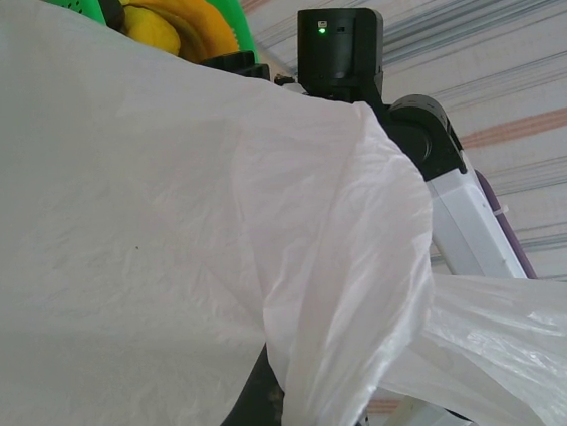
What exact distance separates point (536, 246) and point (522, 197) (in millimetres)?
97

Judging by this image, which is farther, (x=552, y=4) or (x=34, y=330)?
(x=552, y=4)

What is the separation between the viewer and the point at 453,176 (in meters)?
0.308

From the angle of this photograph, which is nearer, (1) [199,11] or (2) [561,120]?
(1) [199,11]

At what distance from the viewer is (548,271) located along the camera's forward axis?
72.7 cm

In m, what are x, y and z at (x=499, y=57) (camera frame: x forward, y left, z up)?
(0.772, -0.430, 0.309)

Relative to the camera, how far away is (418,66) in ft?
2.765

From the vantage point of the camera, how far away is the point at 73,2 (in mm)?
311

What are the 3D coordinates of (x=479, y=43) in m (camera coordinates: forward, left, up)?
(0.789, -0.399, 0.344)

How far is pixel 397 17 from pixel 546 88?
1.040 feet

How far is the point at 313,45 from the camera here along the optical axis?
31.5cm

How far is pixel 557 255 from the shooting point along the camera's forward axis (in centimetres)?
72.1

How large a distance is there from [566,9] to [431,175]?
670 mm

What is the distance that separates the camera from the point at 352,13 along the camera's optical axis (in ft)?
1.010

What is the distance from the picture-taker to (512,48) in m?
0.762

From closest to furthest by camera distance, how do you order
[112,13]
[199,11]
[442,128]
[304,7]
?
[442,128]
[112,13]
[199,11]
[304,7]

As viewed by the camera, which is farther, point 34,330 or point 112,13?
point 112,13

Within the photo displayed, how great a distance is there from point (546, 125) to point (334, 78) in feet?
2.033

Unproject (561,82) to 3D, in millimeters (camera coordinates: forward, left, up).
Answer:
(724, -520, 243)

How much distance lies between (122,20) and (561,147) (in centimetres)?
76.1

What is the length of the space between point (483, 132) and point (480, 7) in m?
0.247

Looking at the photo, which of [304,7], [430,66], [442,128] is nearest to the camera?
[442,128]

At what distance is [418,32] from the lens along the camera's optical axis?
0.827m
